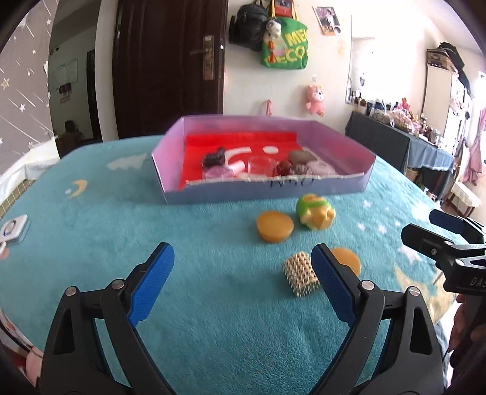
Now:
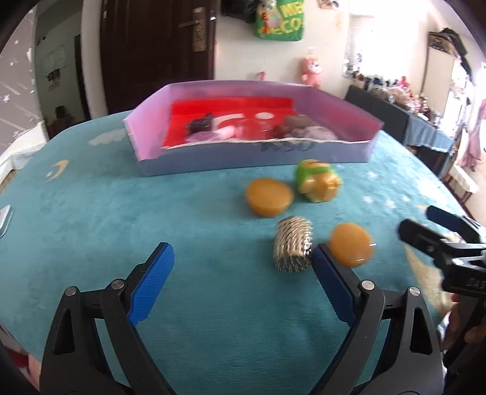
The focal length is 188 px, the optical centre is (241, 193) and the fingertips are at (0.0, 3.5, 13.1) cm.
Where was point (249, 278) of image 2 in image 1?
[259, 293]
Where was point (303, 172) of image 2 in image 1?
[304, 206]
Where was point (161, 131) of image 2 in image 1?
[177, 162]
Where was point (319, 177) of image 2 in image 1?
[317, 210]
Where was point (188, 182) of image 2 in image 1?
[206, 212]
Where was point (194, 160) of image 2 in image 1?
[211, 193]
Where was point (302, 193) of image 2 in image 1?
[303, 223]
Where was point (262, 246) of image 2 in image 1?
[269, 268]
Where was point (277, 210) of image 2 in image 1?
[281, 237]
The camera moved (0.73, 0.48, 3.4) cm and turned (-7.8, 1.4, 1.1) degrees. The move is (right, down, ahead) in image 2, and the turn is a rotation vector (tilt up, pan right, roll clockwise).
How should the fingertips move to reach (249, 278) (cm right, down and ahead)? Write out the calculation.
In image 1: (259, 293)
Lens distortion: too large to triangulate
Depth by eye ≈ 11.4 cm
Right of the camera ≈ 0.5 cm
Down from the camera ≈ 5.5 cm
Offset = (right, down, depth) - fingertips = (0.5, 5.5, 11.4) - (0.0, 3.5, 13.1) = (0.5, 2.0, -1.7) cm
Between the fingers? maybe
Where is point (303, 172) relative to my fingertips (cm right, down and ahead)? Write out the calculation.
In image 1: (304, 206)
Lens distortion: small
With the camera's turn undone = (304, 206) rotated by (7.8, -1.4, -1.1) degrees = (299, 179)
Disparity in y = 179 - 172 = 7 px, too small to triangulate
Depth by eye ≈ 16.1 cm
Right of the camera ≈ 5.6 cm
Down from the camera ≈ -1.9 cm
Offset = (right, down, depth) - fingertips = (5.6, -1.9, 16.1) - (0.0, 3.5, 13.1) = (5.6, -5.4, 3.0) cm
Between the fingers? no
